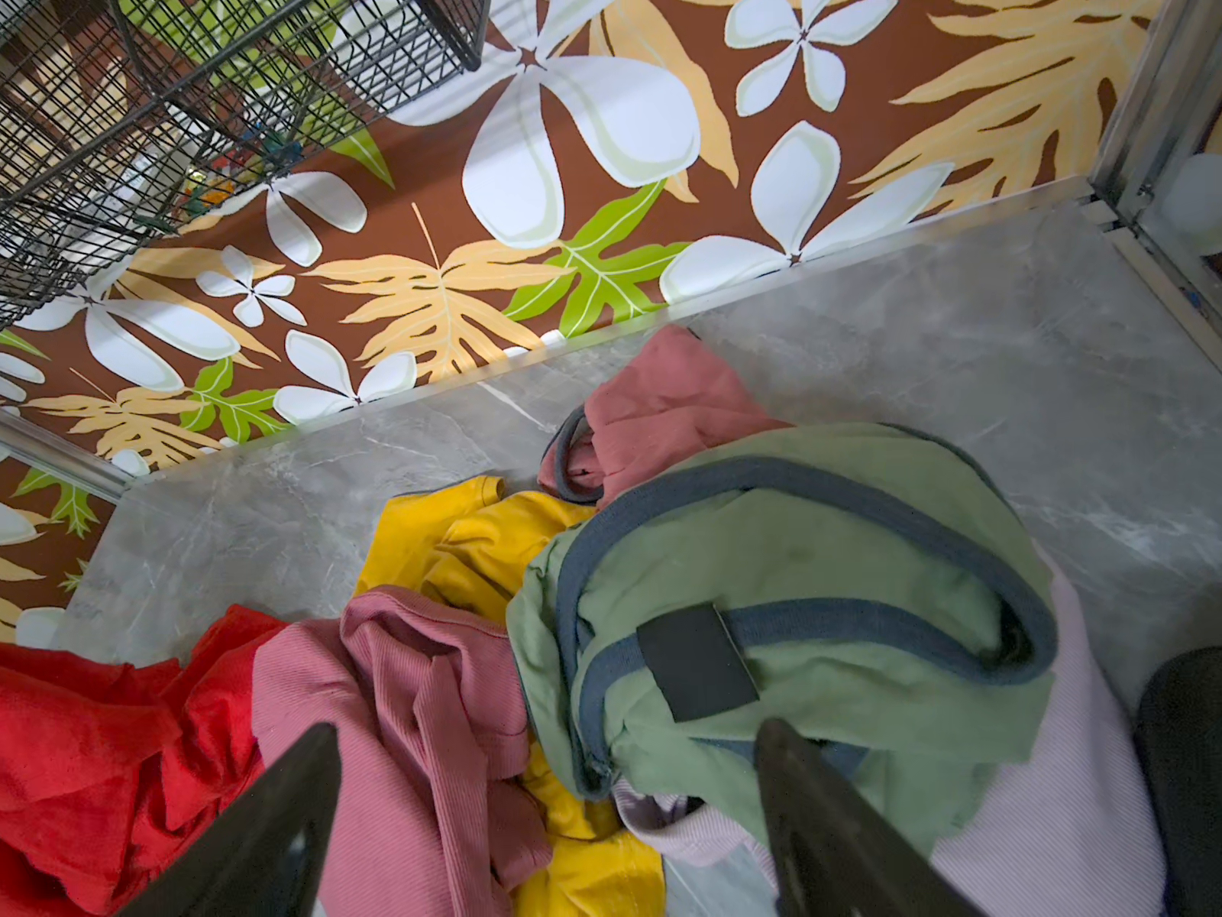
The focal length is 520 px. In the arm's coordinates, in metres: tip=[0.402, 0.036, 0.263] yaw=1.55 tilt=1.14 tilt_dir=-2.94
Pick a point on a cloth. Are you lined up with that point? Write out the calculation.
Cloth: pixel (32, 775)
Spot straight below the gripper: (721, 814)
Gap right in the image ~ -0.379 m
Gap up in the image ~ 0.023 m
Image right, in the arm's axes = (cos(yaw), sin(yaw)) = (cos(1.55), sin(1.55)) = (0.021, 1.000)
Image up, in the arm's axes = (-sin(yaw), cos(yaw)) = (-1.000, 0.021)
Move = gap right * image right + gap up * image up = -0.379 * (0.021, 1.000) + 0.023 * (-1.000, 0.021) = (-0.031, -0.379) m
Goal = tip + move = (0.402, 0.036) + (-0.031, -0.379) = (0.371, -0.343) m
Length of the move = sqrt((-0.031)**2 + (-0.379)**2) = 0.380 m
Lined up (within 0.02 m)? 0.380 >= 0.02, so no
